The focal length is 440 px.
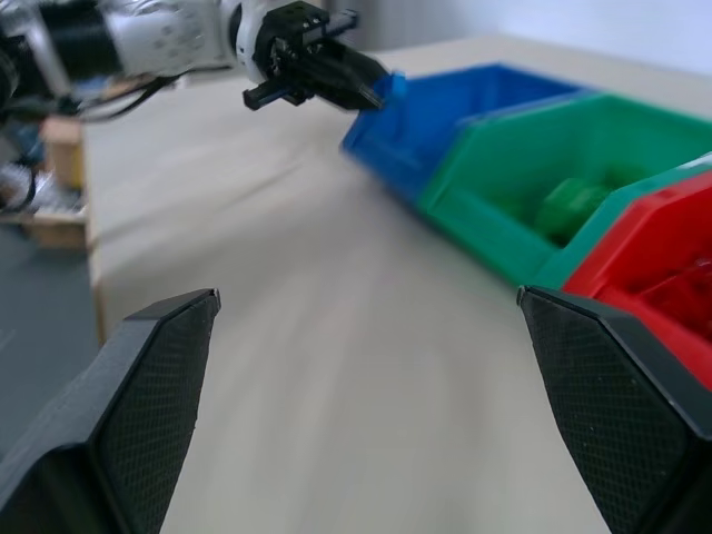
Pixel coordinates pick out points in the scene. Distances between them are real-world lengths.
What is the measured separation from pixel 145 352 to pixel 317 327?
19.6cm

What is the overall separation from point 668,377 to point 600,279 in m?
0.16

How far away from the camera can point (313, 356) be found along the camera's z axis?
24.3 cm

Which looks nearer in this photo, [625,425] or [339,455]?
[625,425]

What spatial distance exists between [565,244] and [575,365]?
21.5 cm

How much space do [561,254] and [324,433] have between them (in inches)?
5.93

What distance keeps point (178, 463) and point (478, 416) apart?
16.3 cm

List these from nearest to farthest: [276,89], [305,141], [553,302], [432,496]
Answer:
[553,302]
[432,496]
[276,89]
[305,141]

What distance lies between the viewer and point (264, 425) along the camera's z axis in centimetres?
21.1

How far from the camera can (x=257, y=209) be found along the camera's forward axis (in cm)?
37.3

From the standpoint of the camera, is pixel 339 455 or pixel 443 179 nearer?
pixel 339 455

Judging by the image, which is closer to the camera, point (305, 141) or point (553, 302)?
point (553, 302)

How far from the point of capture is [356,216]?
1.159ft

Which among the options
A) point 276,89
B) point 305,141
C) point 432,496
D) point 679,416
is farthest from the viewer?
point 305,141

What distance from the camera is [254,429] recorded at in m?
0.21

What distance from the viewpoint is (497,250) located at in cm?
26.8

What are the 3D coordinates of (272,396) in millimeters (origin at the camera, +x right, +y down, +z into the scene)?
(-40, 66, 223)

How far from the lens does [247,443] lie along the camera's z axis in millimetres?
203

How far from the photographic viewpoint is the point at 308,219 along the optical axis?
35.5cm

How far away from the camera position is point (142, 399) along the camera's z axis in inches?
2.54

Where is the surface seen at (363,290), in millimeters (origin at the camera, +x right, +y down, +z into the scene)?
(9, 16, 283)

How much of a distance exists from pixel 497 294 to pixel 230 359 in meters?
0.16

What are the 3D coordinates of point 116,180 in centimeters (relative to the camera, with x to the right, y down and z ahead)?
(-22.8, -8.3, 42.6)
